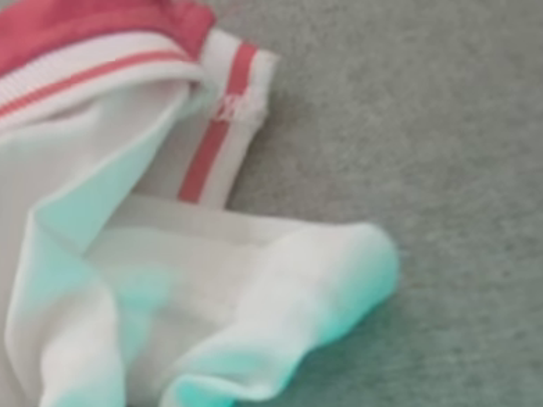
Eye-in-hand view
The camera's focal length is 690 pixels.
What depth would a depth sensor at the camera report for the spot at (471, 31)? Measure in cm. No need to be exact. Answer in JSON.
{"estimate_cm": 14}

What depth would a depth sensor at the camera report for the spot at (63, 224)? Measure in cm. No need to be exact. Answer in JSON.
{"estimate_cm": 10}

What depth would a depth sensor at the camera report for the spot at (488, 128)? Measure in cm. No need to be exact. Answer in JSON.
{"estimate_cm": 12}

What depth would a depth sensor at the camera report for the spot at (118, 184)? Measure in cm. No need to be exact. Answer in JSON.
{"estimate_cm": 10}

